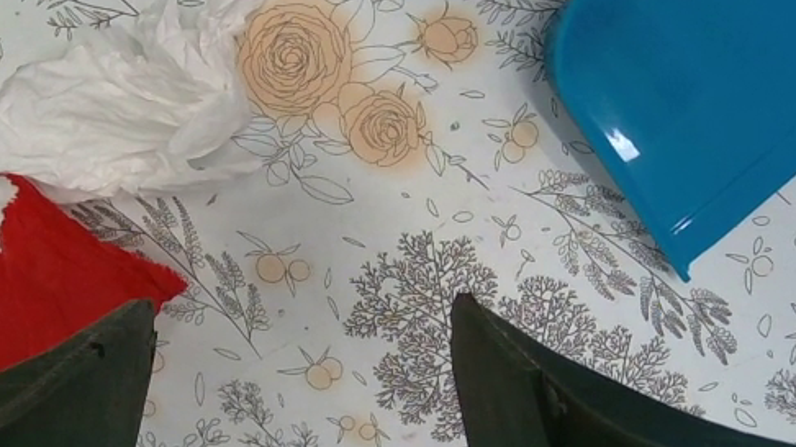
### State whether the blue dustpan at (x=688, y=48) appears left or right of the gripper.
right

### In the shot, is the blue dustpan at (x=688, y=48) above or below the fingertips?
above

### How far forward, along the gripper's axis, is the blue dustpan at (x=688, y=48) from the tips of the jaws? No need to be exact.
5 in

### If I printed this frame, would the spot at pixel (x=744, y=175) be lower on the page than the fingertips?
no

